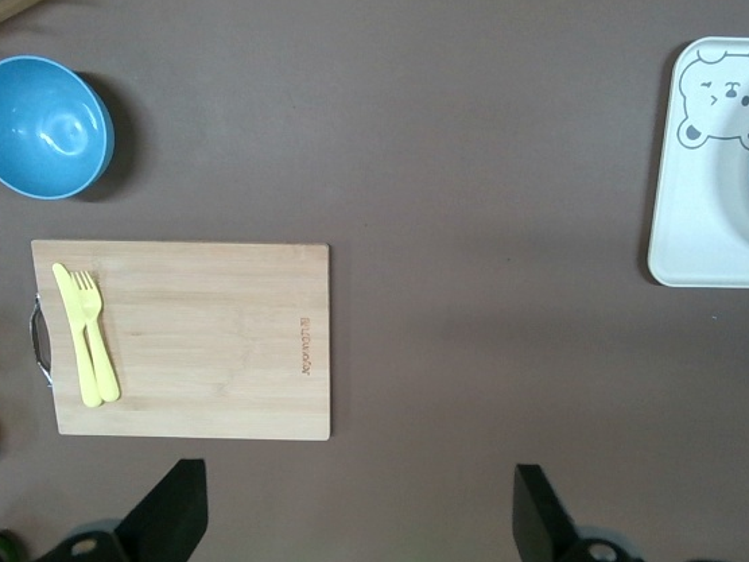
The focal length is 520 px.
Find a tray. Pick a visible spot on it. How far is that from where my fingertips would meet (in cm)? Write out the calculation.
Where the fingertips would meet: pixel (360, 493), depth ≈ 16.4 cm
Tray: pixel (710, 241), depth ≈ 59.2 cm
Forward = object depth − fingertip depth = 59.2 − 16.4 = 42.8 cm
Right of the fingertips ≈ 37.2 cm
Down from the fingertips ≈ -12.4 cm
Total distance = √(forward² + right² + down²) = √(42.8² + 37.2² + (-12.4)²) = 58.0 cm
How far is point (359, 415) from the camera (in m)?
0.639
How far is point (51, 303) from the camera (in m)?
0.592
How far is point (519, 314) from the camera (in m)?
0.613
